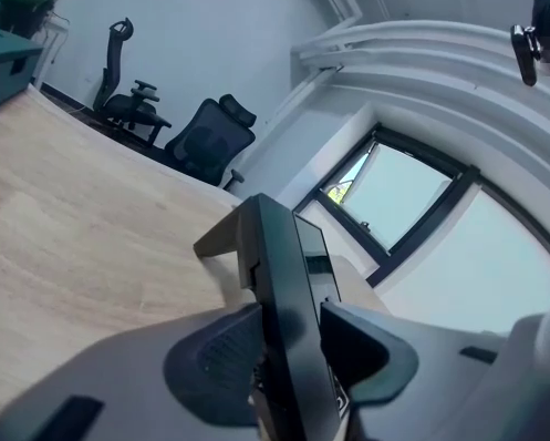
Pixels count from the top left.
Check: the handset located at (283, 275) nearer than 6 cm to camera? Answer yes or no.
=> no
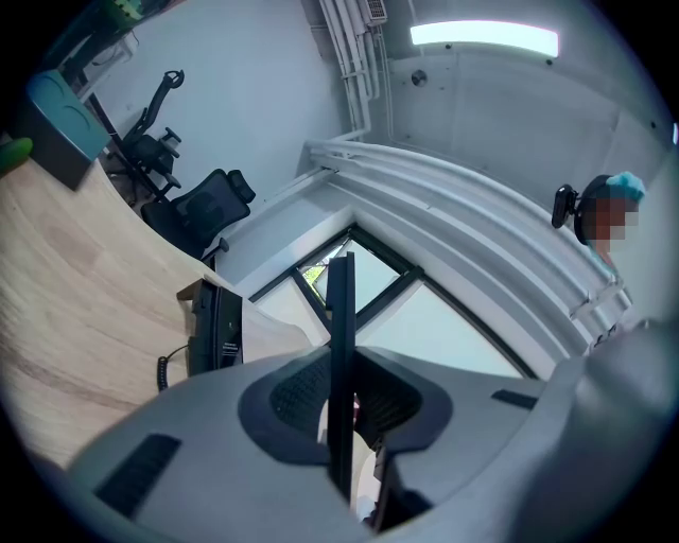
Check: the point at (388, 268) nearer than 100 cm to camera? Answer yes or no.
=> no
